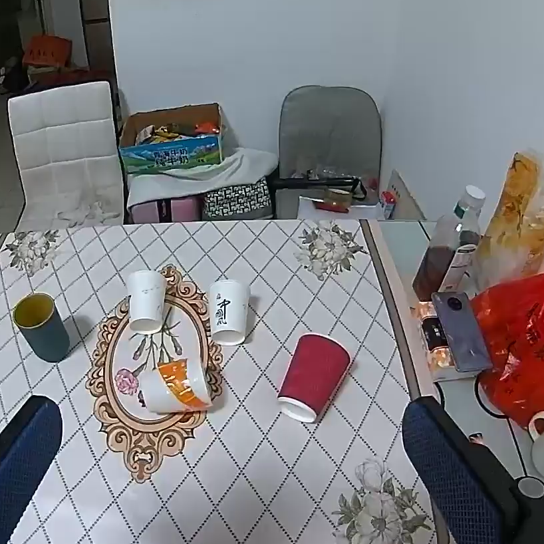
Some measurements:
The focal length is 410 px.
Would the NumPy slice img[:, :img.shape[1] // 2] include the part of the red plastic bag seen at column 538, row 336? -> no
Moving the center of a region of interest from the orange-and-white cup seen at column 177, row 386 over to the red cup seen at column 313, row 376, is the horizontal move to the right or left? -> right
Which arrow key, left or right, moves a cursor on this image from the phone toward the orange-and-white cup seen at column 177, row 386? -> left
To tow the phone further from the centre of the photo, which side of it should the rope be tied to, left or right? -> right
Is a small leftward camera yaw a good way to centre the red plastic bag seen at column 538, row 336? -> no
